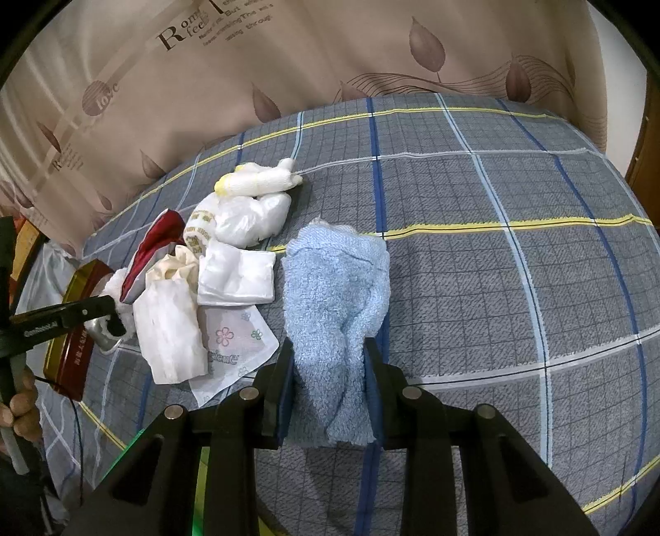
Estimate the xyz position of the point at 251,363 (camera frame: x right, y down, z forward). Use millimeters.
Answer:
(-53, 57, 163)

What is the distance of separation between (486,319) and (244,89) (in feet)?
1.411

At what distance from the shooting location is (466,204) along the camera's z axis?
7.17 inches

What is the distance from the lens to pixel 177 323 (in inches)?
5.64

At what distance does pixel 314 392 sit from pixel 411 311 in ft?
0.279

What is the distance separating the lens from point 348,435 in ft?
0.318

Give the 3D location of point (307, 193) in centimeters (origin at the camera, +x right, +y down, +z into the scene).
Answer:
(-2.1, -8.8, 24.6)

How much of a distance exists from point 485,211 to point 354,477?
209mm

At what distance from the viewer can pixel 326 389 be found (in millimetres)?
97

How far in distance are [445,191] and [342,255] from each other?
0.455 feet

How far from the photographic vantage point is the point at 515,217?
16.1 cm

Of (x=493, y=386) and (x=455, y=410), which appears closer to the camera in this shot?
(x=455, y=410)

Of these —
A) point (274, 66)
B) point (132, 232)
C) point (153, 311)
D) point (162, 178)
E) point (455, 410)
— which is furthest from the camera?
point (162, 178)

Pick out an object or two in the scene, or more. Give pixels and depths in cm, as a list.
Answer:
- light blue towel (338, 289): 11.5 cm
- flowered tissue pack (231, 346): 16.6 cm

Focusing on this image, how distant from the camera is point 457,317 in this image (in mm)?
141

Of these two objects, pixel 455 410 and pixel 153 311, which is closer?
pixel 455 410

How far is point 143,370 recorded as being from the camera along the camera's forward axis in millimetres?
194

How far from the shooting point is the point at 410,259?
17.2 cm
